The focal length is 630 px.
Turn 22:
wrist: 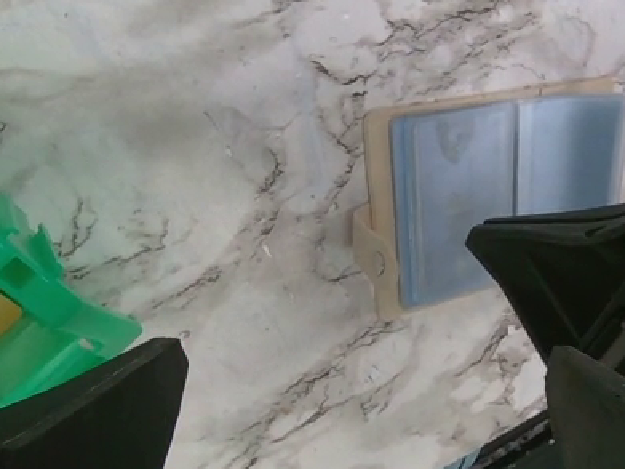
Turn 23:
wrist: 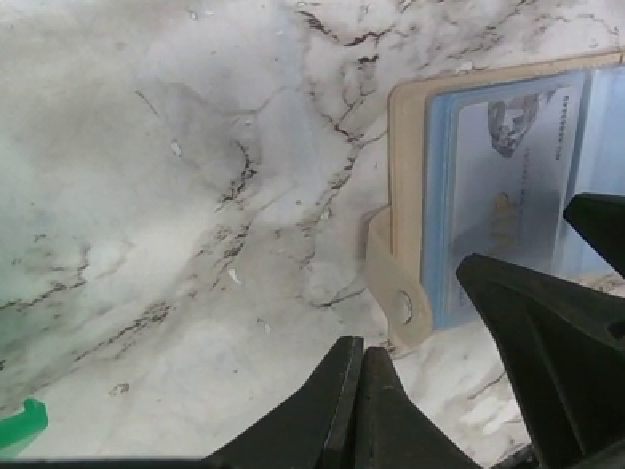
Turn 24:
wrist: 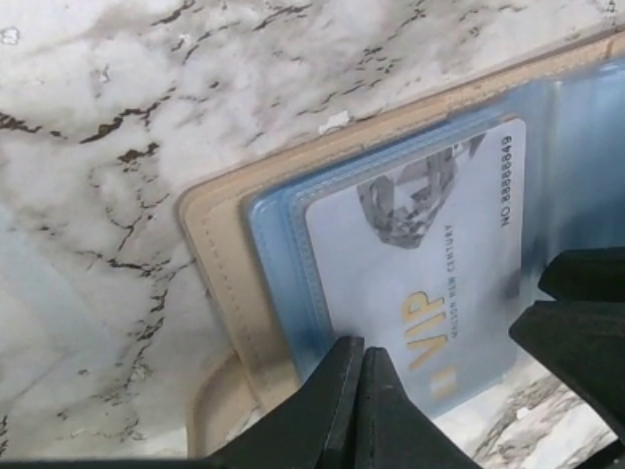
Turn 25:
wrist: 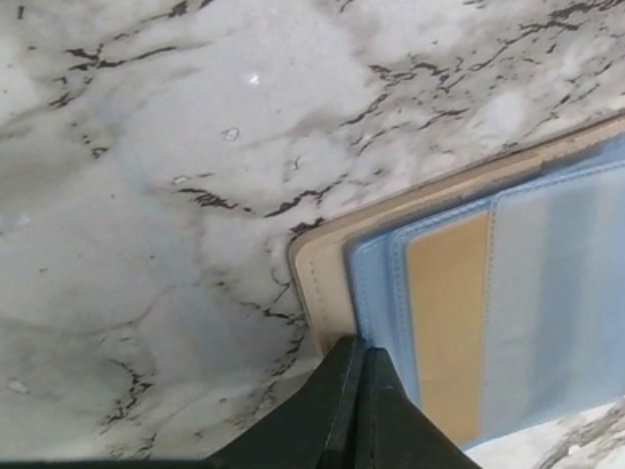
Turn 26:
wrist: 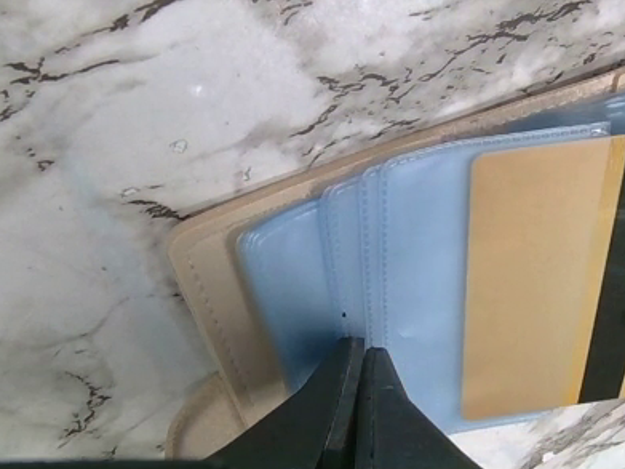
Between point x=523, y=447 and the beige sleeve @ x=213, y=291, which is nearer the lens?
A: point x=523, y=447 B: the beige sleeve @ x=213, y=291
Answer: B
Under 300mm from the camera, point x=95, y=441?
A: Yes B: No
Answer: A
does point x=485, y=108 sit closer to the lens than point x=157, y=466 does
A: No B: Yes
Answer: A
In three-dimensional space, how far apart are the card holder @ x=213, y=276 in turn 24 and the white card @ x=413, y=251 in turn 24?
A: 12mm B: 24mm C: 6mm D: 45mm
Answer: D
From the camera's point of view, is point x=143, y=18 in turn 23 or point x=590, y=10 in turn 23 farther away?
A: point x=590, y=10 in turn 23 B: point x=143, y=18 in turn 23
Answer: A
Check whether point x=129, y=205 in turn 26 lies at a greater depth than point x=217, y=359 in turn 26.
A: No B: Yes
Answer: A
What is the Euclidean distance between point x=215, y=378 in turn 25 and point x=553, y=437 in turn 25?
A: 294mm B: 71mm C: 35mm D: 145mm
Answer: D
